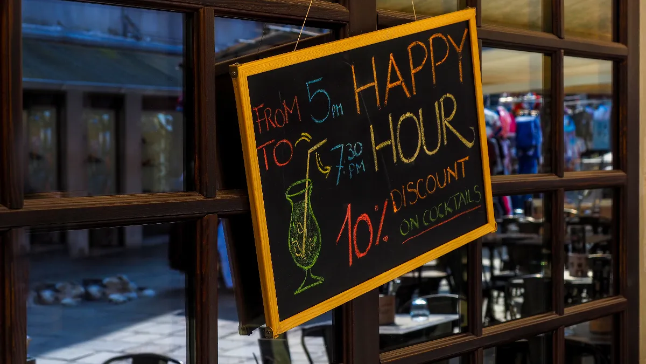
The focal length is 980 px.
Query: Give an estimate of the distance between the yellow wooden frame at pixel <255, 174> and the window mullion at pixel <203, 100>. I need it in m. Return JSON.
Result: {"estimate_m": 0.21}
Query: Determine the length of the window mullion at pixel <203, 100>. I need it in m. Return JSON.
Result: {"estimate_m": 0.41}
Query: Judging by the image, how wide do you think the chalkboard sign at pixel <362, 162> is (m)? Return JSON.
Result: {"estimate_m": 0.72}
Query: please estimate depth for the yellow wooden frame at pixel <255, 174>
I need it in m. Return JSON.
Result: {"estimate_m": 2.12}
